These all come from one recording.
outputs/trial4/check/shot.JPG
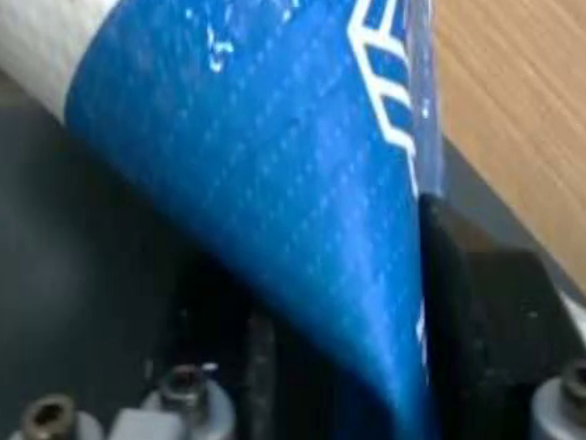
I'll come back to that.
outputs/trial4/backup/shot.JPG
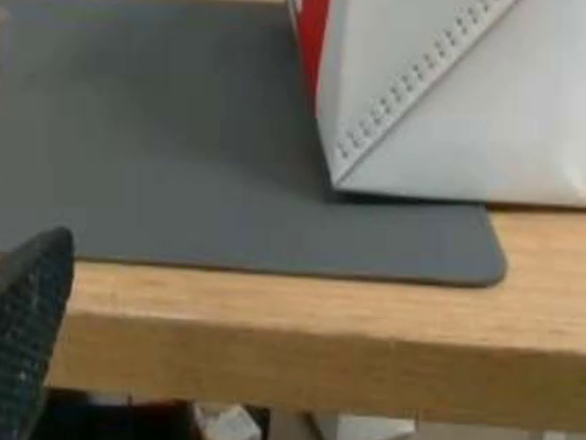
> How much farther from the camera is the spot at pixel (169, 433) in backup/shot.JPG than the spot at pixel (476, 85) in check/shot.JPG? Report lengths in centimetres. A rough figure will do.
110 cm
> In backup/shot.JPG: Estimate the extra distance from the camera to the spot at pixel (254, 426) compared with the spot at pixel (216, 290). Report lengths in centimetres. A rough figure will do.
106 cm
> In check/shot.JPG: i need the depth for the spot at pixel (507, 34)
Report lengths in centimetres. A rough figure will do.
18 cm
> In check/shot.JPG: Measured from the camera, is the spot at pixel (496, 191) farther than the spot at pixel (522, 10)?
no
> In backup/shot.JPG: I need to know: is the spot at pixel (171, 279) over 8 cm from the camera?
yes
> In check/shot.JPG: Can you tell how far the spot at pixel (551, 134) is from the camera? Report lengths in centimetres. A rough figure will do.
18 cm
